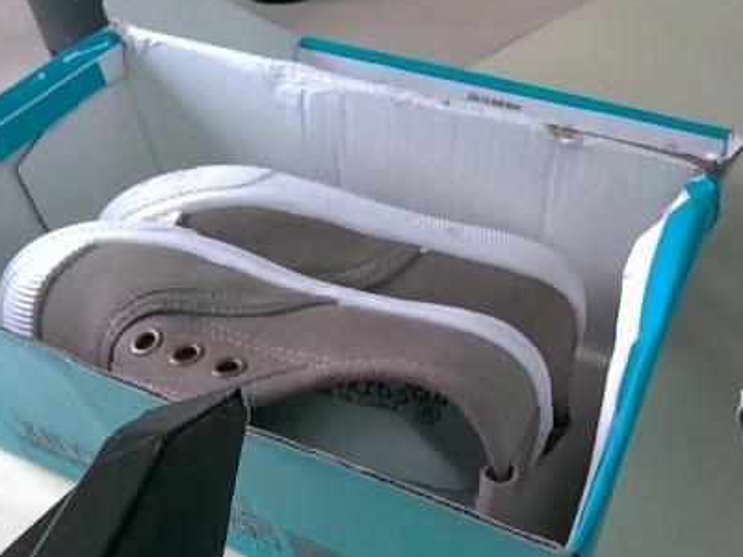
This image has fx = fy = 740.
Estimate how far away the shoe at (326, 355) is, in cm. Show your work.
Real size ≈ 15.4 cm
Edge pixels: (28, 245), (549, 438)
Apparent size = √((549 - 28)² + (438 - 245)²) = 556 px
Distance from the camera = focal length × real size / apparent size = 740 × 15.4 / 556 = 20.5 cm
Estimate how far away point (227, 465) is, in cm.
9.3
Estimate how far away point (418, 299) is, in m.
0.216
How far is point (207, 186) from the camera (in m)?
0.232
